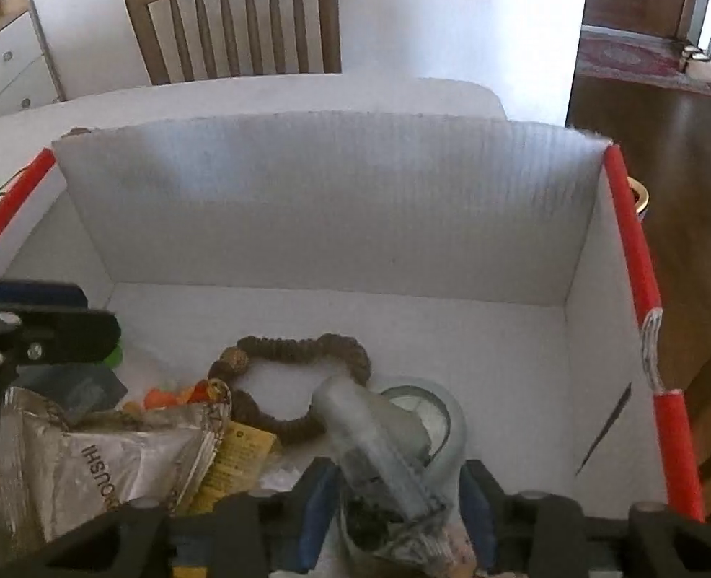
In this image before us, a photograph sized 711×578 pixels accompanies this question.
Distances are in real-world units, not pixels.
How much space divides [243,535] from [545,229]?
0.694 ft

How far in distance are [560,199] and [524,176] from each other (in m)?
0.021

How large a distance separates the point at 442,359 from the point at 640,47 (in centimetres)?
278.0

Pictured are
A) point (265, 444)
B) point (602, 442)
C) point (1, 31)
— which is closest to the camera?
point (602, 442)

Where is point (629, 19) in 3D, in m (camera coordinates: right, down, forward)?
(1.420, -1.495, 2.366)

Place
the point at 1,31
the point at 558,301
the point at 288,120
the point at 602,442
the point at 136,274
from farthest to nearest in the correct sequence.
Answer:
the point at 1,31 > the point at 136,274 > the point at 558,301 > the point at 288,120 > the point at 602,442

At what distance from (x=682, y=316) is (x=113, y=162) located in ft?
4.436

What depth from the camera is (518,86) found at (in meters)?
1.190

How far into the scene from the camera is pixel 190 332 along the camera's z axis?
0.295 m

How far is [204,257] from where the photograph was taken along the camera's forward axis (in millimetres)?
300

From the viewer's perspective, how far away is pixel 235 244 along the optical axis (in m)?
0.290

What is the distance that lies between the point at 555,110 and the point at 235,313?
1179 millimetres

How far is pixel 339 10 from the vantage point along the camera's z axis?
1090mm

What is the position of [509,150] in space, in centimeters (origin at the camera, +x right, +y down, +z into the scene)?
(6.5, -6.1, 22.1)

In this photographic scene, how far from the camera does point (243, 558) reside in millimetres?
70

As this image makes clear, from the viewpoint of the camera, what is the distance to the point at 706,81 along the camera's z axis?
2083 millimetres

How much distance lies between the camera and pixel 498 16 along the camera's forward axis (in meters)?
1.067

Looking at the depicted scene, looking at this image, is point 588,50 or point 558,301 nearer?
point 558,301

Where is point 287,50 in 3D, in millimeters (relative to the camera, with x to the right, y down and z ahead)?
(-157, -529, 1108)

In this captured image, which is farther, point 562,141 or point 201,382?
point 201,382

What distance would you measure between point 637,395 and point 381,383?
12.3 cm

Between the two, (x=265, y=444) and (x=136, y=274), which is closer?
(x=265, y=444)

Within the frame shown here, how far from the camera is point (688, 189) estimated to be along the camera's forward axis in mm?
1562
